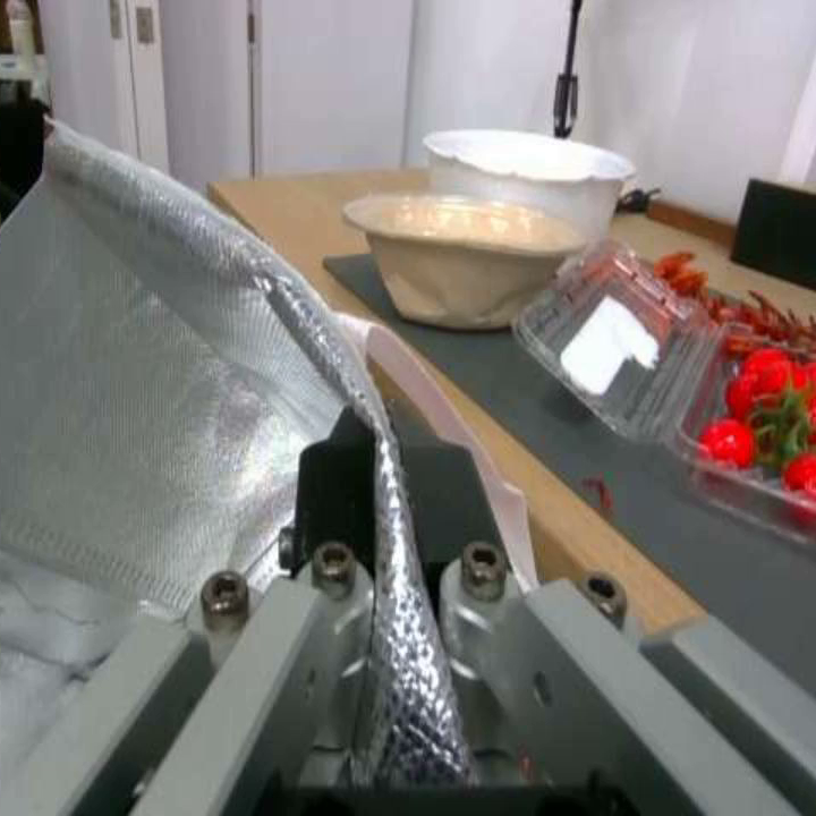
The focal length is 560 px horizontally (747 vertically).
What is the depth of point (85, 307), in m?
0.169
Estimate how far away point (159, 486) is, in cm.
18.0
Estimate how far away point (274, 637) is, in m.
0.077
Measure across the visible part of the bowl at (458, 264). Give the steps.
Physical span ≈ 11.4 cm
Opposite edges: (450, 327), (467, 199)
Span in pixels = sqrt((467 - 450)^2 + (327 - 199)^2) = 129 px
